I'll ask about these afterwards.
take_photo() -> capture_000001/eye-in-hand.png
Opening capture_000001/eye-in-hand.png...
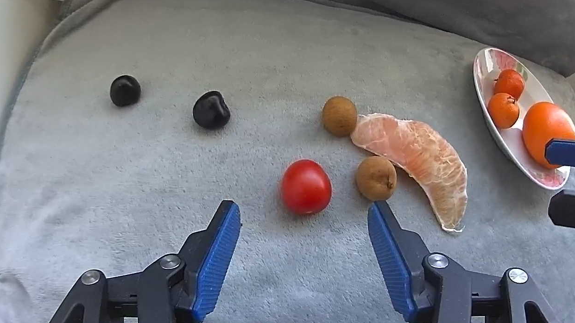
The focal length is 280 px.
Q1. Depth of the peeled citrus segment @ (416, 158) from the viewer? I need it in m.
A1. 0.178 m

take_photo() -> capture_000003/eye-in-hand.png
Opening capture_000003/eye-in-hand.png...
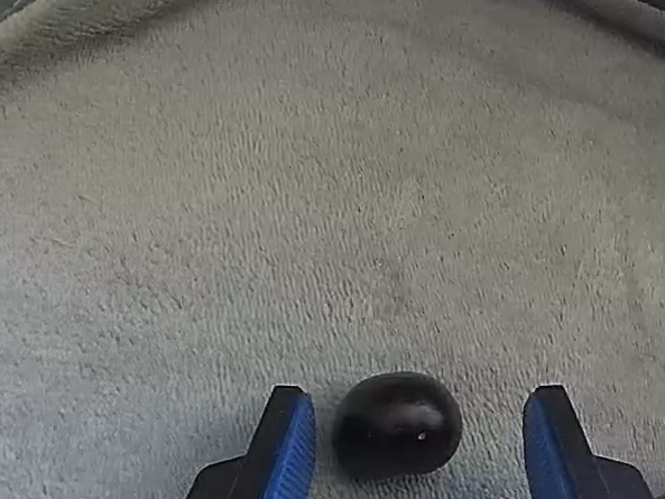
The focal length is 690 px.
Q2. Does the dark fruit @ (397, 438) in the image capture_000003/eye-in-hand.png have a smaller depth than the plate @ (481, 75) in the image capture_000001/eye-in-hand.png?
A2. yes

